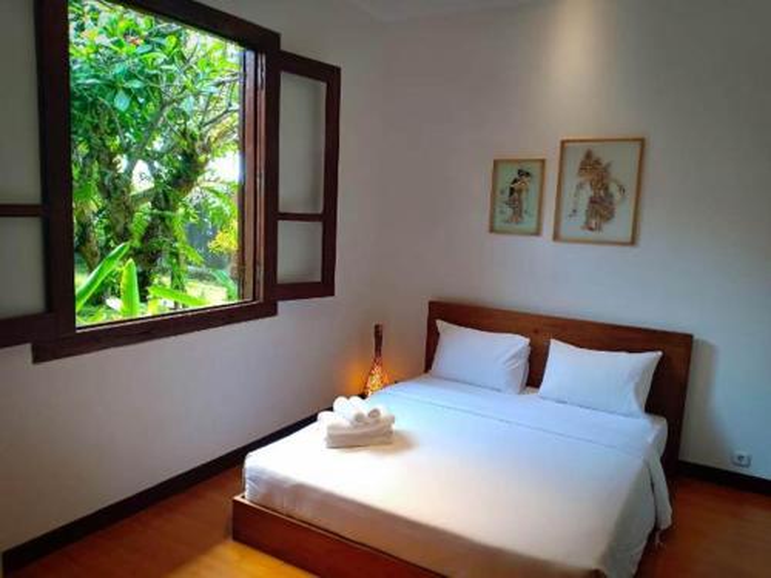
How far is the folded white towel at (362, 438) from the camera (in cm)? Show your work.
Edges: (325, 441), (392, 438)
True span ≈ 29.9 cm
Span in the image = sqrt((392 - 325)^2 + (441 - 438)^2) = 67 px
Focal length ≈ 560 px
Depth = focal length * true span / span in the image = 560 * 29.9 / 67 = 249.9 cm
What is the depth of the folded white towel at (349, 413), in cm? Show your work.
Edges: (332, 411), (371, 411)
True span ≈ 17.4 cm
Span in the image = 371 - 332 = 39 px
Depth = focal length * true span / span in the image = 560 * 17.4 / 39 = 249.8 cm
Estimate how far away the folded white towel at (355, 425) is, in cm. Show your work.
Edges: (317, 422), (394, 422)
True span ≈ 34.2 cm
Span in the image = 394 - 317 = 77 px
Depth = focal length * true span / span in the image = 560 * 34.2 / 77 = 248.7 cm
